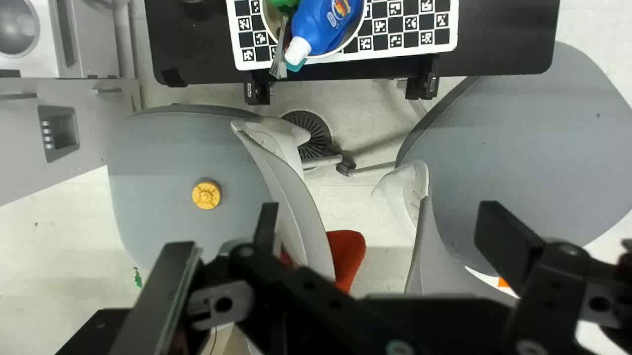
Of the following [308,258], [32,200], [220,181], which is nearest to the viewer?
[308,258]

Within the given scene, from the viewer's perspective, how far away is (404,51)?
531 millimetres

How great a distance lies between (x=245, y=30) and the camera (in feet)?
1.783

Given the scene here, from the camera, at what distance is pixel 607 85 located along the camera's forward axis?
0.746 meters

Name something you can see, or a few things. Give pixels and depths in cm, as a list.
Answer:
- tabletop (503, 39): 57.5 cm

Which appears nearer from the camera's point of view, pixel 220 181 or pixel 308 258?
pixel 308 258

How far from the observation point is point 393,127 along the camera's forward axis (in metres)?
1.326

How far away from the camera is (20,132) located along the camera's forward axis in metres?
0.798

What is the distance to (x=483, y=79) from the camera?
2.489ft

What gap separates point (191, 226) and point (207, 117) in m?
0.296

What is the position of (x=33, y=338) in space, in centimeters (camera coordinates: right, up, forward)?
(-127.7, -73.2, 164.5)

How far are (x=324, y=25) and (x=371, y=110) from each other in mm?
898

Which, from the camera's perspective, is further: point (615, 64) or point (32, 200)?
point (32, 200)

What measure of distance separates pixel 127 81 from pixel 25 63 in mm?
319

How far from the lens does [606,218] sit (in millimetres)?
806

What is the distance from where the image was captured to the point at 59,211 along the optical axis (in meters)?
1.478

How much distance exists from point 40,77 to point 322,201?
0.942m

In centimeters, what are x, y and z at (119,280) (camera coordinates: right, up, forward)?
(-83.9, -44.1, 155.1)
